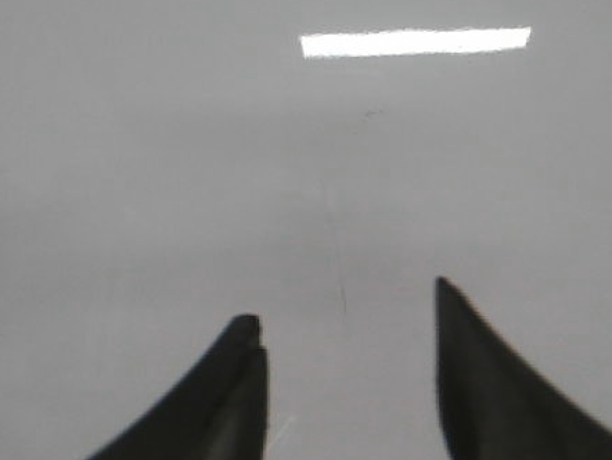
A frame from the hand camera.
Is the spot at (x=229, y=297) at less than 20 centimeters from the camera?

no

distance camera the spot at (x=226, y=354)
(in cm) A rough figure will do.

10

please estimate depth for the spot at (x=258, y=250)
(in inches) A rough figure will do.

14

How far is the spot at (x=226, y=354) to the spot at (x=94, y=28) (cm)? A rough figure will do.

28

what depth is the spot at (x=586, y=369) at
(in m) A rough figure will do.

0.34

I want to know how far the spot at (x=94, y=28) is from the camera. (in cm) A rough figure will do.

33

